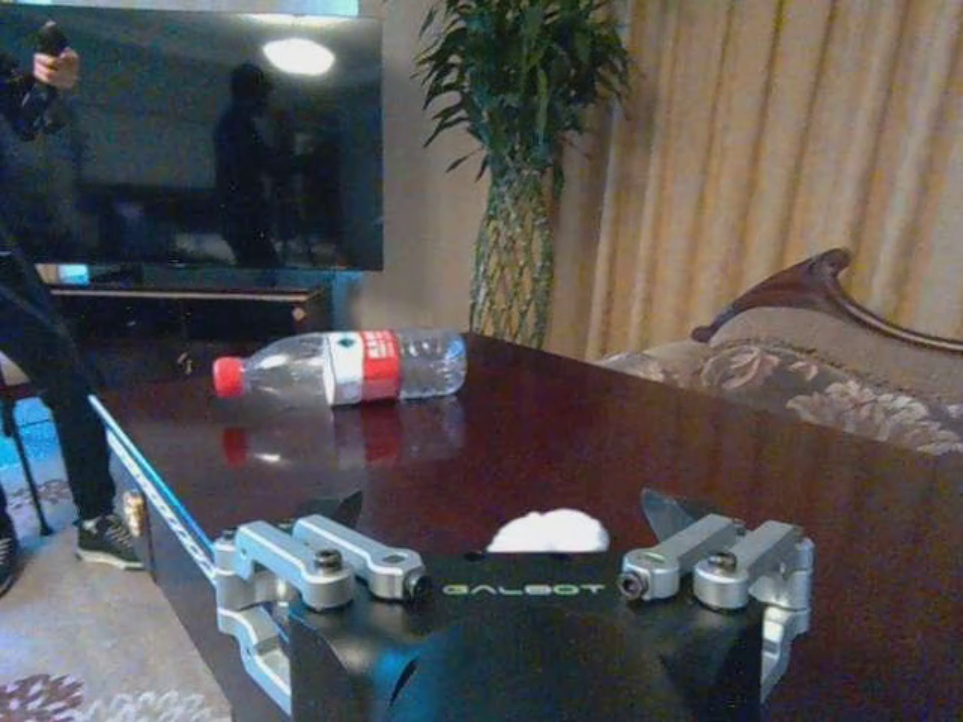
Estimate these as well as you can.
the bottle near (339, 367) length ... 20.6cm
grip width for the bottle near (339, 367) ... 5.9cm
